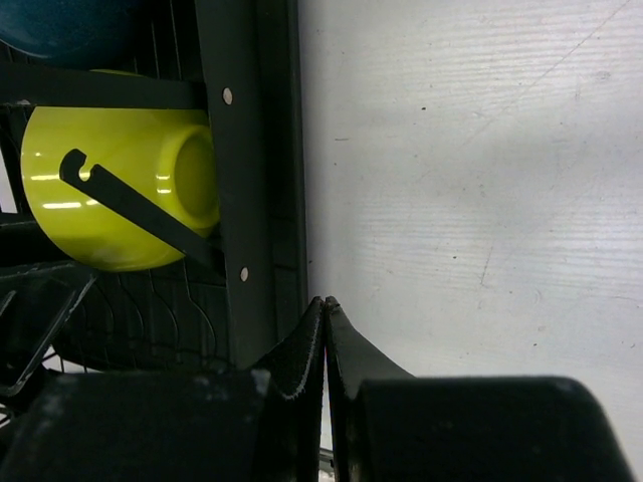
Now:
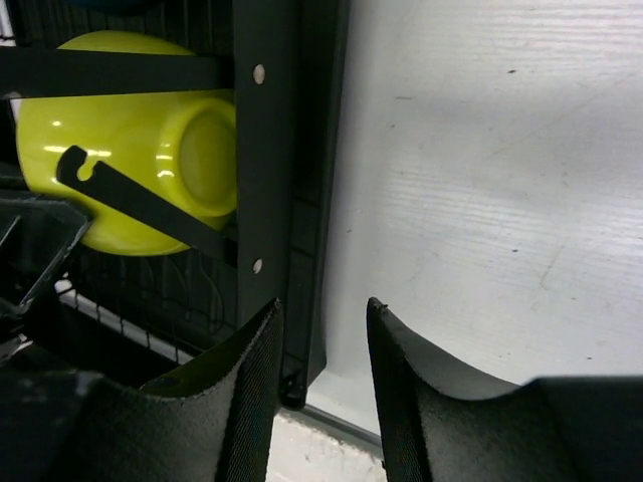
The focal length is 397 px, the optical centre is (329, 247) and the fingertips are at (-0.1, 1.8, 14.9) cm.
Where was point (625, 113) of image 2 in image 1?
[516, 132]
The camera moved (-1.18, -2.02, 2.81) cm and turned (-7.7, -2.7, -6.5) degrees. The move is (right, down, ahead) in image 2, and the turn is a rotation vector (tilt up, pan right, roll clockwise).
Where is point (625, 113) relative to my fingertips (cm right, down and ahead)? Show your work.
Match in image 1: (516, 132)
Lens distortion: small
Corrected for the turn = (516, 132) rotated by (7.7, 2.7, 6.5) degrees = (565, 93)
Shift in x = 565 - 625 = -60 px
Pixels from centre = 565 - 329 = 236 px
Depth = (focal length * move right - pixels from centre * move ahead) / shift = (397 * (-1.18) - 236 * 2.81) / (-60) = (-468.46 - 663.16) / (-60) = -1131.62 / (-60) = 18.9 cm
Right of the camera ~ 14.3 cm
Down from the camera ~ -6.4 cm
From the fingertips = (right, down, depth) - fingertips = (14.3, -6.4, 18.9) - (-0.1, 1.8, 14.9) = (14.4, -8.2, 4.0) cm
Between the fingers? no
